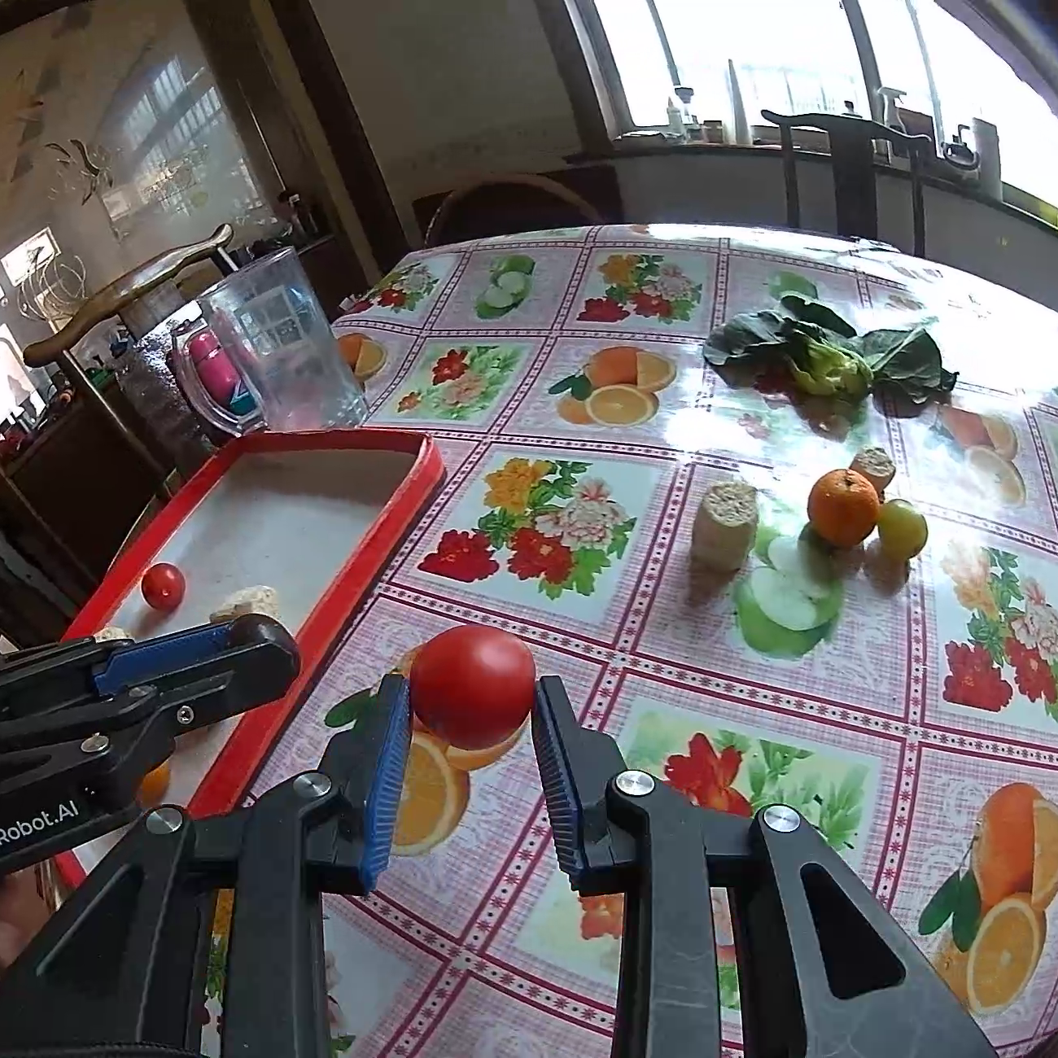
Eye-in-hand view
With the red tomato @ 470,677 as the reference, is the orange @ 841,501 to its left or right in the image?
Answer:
right
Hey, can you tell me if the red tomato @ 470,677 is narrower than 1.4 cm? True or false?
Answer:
false
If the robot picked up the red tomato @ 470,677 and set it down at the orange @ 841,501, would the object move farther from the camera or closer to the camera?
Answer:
farther
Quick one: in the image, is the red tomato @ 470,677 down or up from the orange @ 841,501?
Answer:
down
